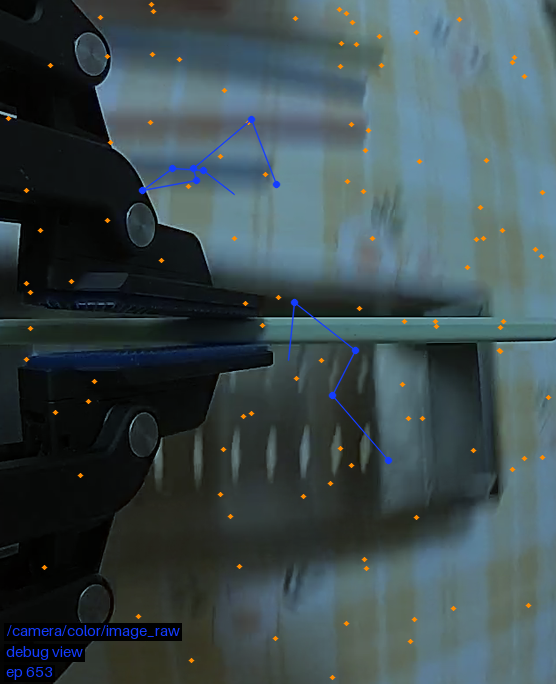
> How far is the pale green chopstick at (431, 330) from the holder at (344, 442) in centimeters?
12.2 centimeters
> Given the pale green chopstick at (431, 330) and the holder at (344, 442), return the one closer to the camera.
the pale green chopstick
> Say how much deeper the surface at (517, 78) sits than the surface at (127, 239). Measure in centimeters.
27.9 centimeters
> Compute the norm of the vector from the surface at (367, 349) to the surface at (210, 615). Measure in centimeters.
14.0 centimeters
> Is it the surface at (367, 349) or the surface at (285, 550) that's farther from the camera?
the surface at (367, 349)
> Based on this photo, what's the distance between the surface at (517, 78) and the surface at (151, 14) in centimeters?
28.5 centimeters
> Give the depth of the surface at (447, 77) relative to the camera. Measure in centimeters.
31.5 centimeters
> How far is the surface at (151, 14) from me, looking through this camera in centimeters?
22.3 centimeters
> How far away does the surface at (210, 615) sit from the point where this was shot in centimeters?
20.1 centimeters
